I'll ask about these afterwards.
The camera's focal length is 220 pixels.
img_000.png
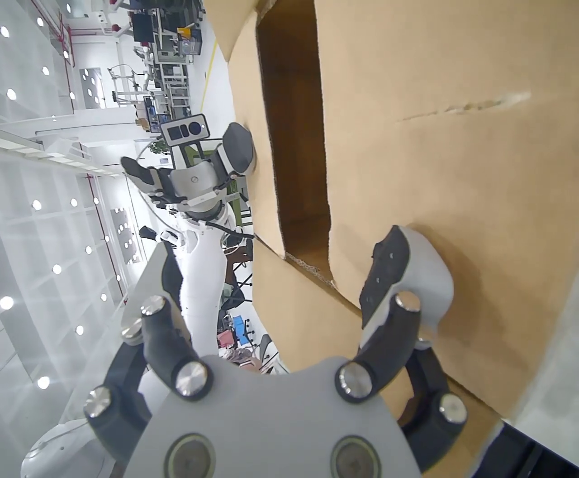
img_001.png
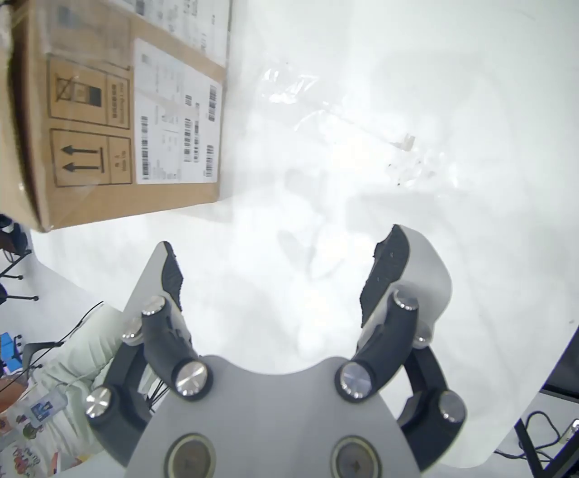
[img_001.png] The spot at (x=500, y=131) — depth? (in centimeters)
14 centimeters
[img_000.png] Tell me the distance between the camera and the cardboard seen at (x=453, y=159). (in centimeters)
8 centimeters
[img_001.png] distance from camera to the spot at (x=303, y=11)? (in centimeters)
18 centimeters
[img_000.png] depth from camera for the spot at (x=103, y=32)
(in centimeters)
446 centimeters
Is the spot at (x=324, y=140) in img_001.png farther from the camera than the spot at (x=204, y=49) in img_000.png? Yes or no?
no
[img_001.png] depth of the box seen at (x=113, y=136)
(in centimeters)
14 centimeters
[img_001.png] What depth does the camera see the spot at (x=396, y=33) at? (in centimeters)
16 centimeters
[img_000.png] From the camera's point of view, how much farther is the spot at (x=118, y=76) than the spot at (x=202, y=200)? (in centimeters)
453 centimeters
